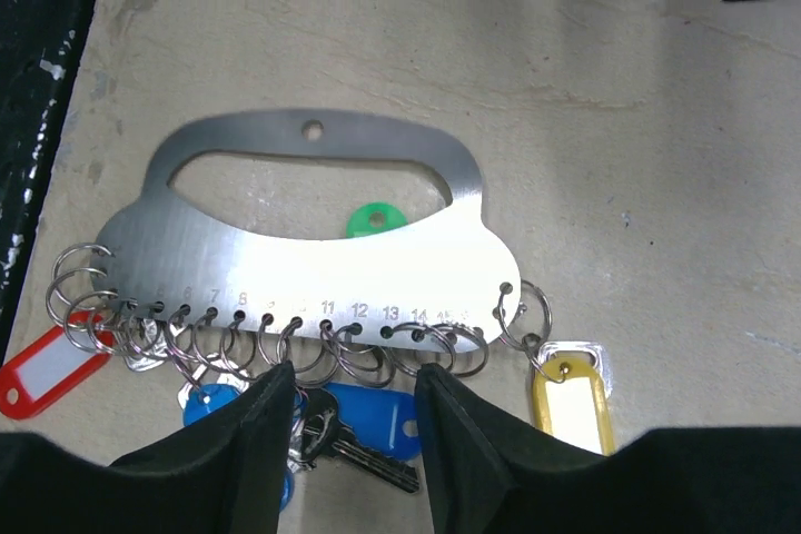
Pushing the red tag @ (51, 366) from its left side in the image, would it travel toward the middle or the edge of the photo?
the middle
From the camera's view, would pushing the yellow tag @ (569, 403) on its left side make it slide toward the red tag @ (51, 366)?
no
